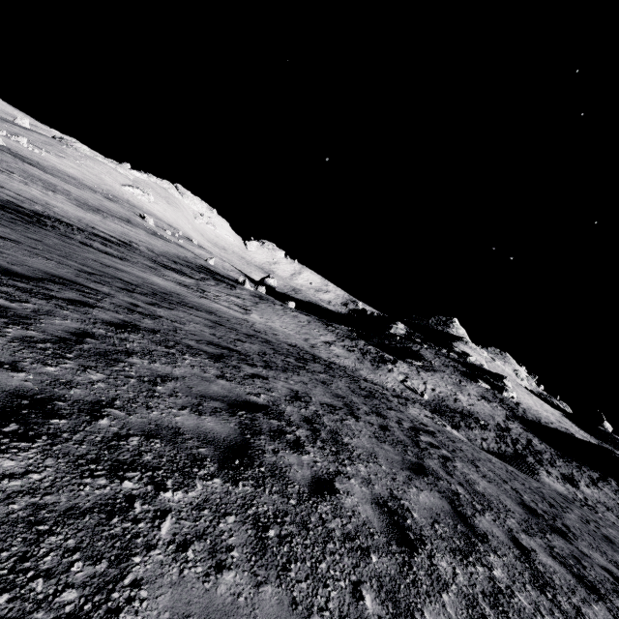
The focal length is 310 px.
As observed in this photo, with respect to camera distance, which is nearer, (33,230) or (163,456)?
(163,456)

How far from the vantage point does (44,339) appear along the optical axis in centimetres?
392

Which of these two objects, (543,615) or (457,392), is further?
(457,392)

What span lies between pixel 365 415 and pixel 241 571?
7.93m

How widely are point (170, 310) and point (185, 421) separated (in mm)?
7597

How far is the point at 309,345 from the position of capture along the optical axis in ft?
78.9

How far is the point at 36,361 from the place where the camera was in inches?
132

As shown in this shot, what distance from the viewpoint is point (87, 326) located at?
515cm

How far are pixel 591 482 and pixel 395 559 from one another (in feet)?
92.2

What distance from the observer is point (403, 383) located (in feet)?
90.1

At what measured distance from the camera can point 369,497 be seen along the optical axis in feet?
13.7

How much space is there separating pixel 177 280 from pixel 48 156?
72.5 meters

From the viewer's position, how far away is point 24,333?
151 inches

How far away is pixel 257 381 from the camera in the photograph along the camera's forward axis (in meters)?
7.12

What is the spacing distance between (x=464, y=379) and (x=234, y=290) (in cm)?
3420

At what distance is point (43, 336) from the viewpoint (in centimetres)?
401

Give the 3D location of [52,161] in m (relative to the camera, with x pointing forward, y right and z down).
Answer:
(65.44, -54.29, -31.39)

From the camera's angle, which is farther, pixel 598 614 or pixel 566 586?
pixel 566 586

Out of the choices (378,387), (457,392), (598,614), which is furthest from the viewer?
(457,392)

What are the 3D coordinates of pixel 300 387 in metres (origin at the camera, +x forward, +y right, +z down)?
(8.82, -0.26, 2.22)

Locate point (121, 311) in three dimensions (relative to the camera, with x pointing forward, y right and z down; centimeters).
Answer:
(716, -435, 6)

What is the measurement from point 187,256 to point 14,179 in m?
19.2

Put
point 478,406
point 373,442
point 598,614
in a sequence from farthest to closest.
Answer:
point 478,406 > point 373,442 > point 598,614
